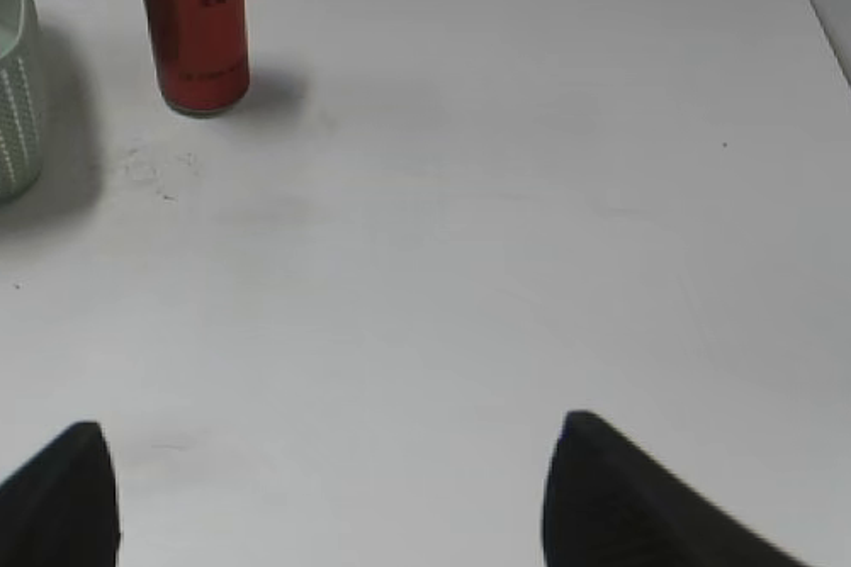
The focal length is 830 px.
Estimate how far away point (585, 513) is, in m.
0.11
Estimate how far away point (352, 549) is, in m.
0.35
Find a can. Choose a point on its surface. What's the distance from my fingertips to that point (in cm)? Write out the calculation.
Where the fingertips would meet: at (337, 486), depth ≈ 12.1 cm
Can: at (194, 21), depth ≈ 48.6 cm
Ahead = object depth - fingertip depth = 48.6 - 12.1 = 36.5 cm
Right of the fingertips ≈ -8.6 cm
Down from the fingertips ≈ -19.4 cm
Total distance = √(ahead² + right² + down²) = √(36.5² + (-8.6)² + (-19.4)²) = 42.2 cm
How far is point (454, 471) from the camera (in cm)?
36.5
